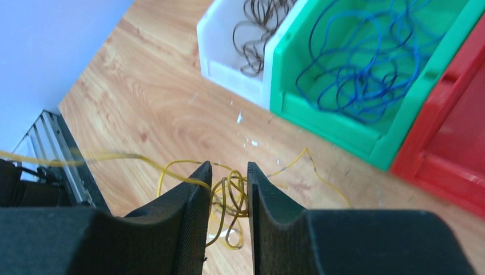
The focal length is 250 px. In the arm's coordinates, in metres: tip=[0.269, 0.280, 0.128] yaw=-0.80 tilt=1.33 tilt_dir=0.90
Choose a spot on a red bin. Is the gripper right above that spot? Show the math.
Red bin: pixel (438, 162)
Where the gripper would land: (289, 200)
Gap right in the picture ≈ 0.116 m
Gap up in the picture ≈ 0.006 m
Picture right, in the arm's axes = (cos(yaw), sin(yaw)) = (cos(-0.80), sin(-0.80)) = (0.697, -0.717)
Picture up, in the arm's axes = (-sin(yaw), cos(yaw)) = (0.717, 0.697)
Move = gap right × picture right + gap up × picture up = 0.116 × (0.697, -0.717) + 0.006 × (0.717, 0.697) = (0.085, -0.079) m
Goal = tip + move = (0.269, 0.280) + (0.085, -0.079) = (0.354, 0.201) m
Length of the move = √(0.085² + (-0.079)²) = 0.116 m
Lined up (within 0.02 m)? 0.116 ≥ 0.02, so no
